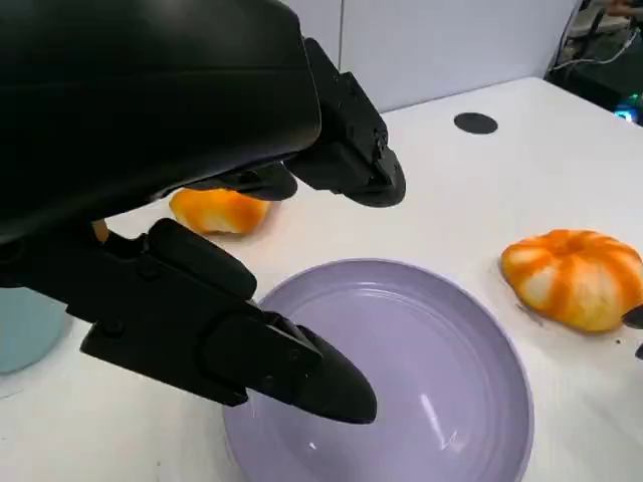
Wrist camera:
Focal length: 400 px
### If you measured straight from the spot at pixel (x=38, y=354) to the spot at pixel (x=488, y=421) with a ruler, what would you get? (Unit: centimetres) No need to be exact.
33 centimetres.

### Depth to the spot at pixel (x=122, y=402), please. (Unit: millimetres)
275 millimetres.

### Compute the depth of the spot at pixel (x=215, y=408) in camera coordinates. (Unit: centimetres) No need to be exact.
27 centimetres.

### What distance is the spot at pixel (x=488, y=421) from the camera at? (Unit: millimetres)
258 millimetres.

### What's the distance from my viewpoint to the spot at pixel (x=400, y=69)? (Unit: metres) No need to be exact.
0.52 metres.

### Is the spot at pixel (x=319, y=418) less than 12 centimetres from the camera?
No.

